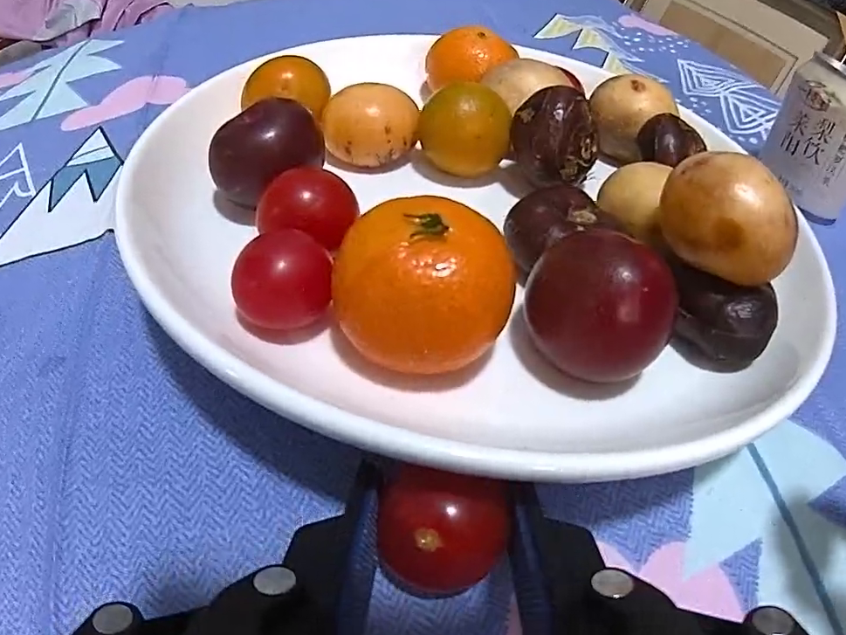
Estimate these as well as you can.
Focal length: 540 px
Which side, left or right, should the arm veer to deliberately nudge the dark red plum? right
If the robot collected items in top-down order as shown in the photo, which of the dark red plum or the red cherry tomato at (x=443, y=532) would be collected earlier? the dark red plum
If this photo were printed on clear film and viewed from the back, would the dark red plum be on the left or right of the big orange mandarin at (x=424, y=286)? left
